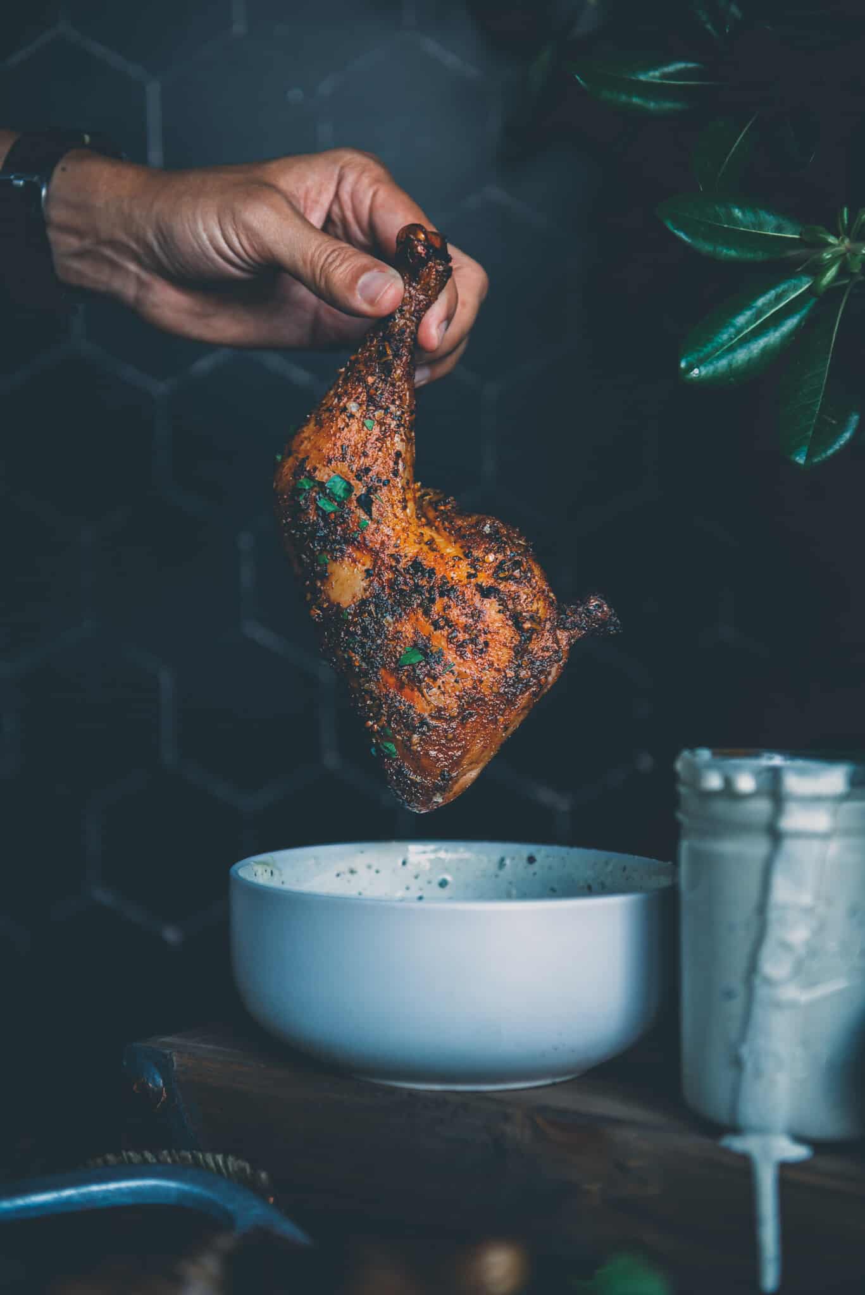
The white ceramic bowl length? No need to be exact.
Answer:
Approximately 15 cm
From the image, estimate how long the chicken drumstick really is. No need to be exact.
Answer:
Approximately 22 cm
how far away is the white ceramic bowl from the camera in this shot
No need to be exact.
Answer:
Approximately 64 cm
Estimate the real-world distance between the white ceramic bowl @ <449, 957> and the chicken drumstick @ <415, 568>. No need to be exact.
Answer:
Approximately 16 cm
